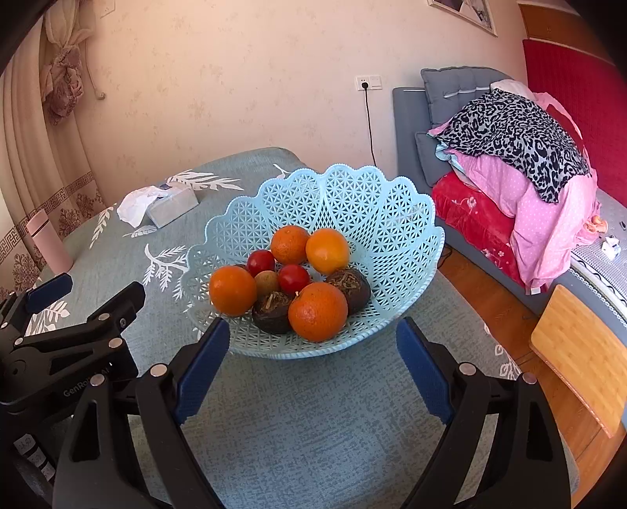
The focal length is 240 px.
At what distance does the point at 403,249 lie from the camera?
0.191 metres

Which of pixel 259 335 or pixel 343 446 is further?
pixel 259 335

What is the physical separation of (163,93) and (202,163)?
425 millimetres

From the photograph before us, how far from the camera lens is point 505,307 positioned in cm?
86.3

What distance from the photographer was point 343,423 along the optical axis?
11.8 cm

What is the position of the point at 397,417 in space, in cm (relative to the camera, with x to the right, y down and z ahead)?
(5.0, 9.3, 11.0)

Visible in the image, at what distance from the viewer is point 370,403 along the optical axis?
12.3 cm

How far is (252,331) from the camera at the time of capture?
167 mm

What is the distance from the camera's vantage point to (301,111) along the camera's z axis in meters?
1.070

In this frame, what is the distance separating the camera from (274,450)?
11.0 centimetres

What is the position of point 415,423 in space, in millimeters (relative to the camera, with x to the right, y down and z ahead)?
(60, 95, 104)

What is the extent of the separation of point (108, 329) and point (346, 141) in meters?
1.386

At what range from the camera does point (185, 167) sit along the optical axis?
3.293ft

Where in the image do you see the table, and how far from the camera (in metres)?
(314, 431), 0.118 metres

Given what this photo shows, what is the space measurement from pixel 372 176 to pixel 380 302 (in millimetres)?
134

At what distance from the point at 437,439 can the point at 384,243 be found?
0.169 metres

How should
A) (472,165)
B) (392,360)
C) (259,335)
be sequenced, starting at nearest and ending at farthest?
(392,360), (259,335), (472,165)

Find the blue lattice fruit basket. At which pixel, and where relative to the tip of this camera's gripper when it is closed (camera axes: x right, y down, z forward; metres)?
(392, 219), offset (0.076, -0.072, 0.088)

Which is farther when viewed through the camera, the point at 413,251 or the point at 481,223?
the point at 481,223
